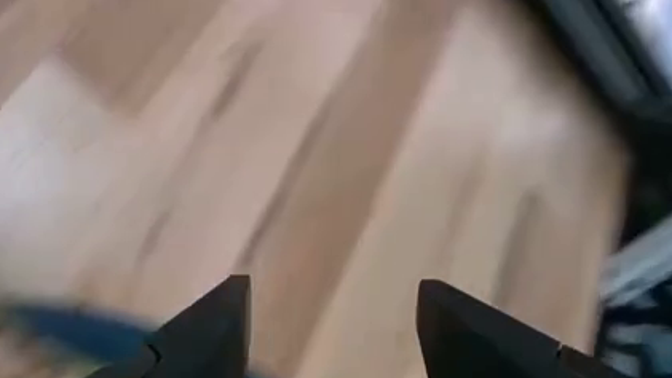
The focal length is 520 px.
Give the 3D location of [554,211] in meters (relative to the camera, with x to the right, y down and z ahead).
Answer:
(0.130, 0.014, 0.319)

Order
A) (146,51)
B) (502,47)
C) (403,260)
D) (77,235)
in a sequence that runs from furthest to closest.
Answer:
(502,47) → (403,260) → (146,51) → (77,235)

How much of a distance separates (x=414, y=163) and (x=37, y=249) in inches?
6.55

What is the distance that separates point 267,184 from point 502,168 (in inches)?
5.91

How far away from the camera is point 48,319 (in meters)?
0.14

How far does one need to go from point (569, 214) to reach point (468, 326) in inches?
10.78

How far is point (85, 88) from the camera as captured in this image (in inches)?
6.39

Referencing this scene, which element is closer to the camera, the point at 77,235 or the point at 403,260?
the point at 77,235

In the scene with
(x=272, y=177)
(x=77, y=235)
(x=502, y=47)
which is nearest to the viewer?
(x=77, y=235)

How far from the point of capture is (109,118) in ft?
0.54

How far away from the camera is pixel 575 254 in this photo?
326 millimetres

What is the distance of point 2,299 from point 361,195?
0.14 metres

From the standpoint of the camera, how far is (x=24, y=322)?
132 mm

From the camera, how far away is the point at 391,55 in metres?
0.25

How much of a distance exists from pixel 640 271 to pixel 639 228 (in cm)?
3.4

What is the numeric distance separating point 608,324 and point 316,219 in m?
0.23

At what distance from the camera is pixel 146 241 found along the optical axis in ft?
0.55

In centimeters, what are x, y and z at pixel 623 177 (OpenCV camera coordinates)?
(20.0, -0.7, 37.6)

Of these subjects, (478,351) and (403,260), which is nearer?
(478,351)

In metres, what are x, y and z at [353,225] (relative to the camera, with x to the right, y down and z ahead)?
(0.007, 0.016, 0.223)

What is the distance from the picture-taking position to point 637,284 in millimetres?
335

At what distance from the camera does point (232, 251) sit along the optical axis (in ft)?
0.61

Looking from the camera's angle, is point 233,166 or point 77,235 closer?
point 77,235
